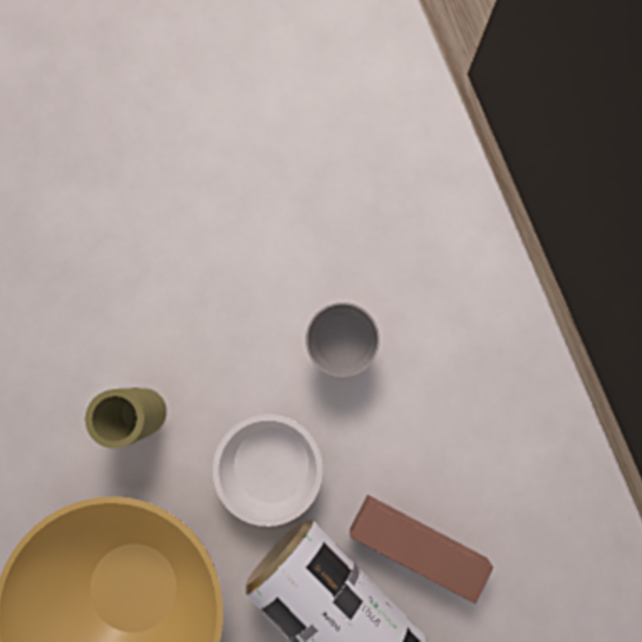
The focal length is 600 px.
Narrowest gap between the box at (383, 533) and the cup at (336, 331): 9.3 centimetres
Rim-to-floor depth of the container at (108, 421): 5.0 centimetres
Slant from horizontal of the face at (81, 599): 37 degrees
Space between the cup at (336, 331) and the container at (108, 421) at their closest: 11.8 centimetres
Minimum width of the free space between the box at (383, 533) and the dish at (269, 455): 3.5 centimetres
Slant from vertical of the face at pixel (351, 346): 90 degrees
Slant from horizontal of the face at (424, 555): 0 degrees
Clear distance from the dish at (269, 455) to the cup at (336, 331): 4.4 centimetres
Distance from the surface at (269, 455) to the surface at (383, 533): 10.3 centimetres
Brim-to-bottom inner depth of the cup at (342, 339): 3.6 centimetres
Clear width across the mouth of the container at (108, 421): 3.1 centimetres
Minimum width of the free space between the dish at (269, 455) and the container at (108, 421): 4.8 centimetres
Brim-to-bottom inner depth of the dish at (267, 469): 2.0 centimetres
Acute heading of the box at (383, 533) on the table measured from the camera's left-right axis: 28 degrees
